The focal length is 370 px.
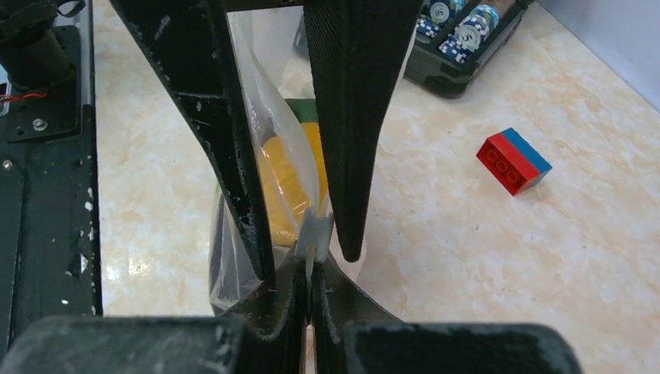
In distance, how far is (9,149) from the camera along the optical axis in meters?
0.380

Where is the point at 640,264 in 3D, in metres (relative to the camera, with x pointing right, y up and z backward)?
(0.316, -0.079, -0.379)

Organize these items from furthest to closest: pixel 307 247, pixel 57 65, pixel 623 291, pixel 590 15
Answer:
pixel 590 15
pixel 57 65
pixel 623 291
pixel 307 247

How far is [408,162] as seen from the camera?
426mm

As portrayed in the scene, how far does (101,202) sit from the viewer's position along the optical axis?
0.363 metres

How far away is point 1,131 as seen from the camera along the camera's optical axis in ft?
1.287

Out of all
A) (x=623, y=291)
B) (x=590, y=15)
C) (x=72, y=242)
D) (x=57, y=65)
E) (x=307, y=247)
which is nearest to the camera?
(x=307, y=247)

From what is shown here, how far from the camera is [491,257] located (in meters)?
0.367

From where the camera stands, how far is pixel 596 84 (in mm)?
537

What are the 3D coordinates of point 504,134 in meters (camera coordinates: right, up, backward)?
(0.194, 0.058, -0.419)

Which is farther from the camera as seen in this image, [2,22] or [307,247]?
[2,22]

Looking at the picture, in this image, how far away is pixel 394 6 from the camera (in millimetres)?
64

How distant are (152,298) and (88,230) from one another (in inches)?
3.83

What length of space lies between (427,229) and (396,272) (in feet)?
0.196

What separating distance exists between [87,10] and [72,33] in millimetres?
67

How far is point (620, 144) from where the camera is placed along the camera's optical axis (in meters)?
0.473

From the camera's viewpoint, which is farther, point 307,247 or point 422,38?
point 422,38

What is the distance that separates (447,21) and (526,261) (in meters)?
0.330

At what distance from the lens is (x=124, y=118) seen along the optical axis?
427 mm

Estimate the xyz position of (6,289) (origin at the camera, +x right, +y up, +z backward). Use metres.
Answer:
(-0.274, -0.086, -0.301)

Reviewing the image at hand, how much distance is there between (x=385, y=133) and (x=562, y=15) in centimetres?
44.4

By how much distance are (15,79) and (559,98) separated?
67.7cm

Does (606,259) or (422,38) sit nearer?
(606,259)
